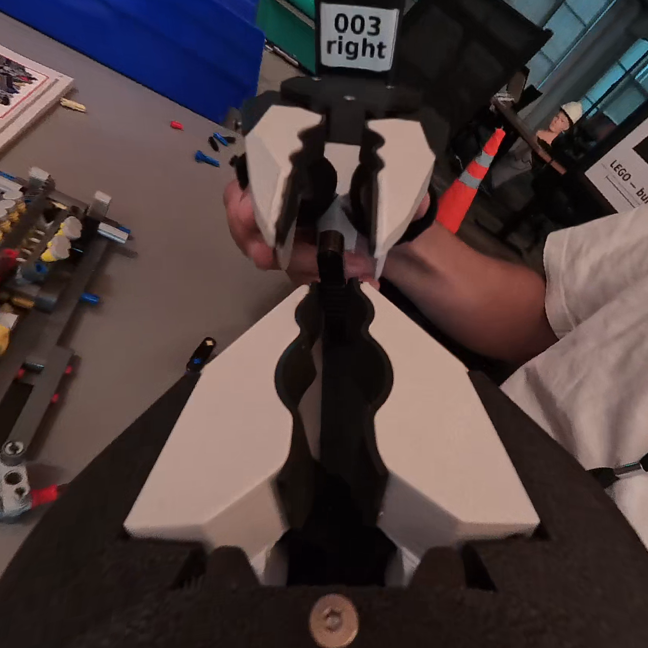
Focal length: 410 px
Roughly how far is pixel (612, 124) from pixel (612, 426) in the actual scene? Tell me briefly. Somewhere around 477.7 centimeters.
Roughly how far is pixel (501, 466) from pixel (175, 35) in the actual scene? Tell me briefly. Somewhere around 45.0 centimeters.
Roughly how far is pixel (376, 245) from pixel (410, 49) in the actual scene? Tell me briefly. Somewhere around 138.6 centimeters.
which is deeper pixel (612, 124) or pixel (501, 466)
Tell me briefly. Pixel (612, 124) is further.
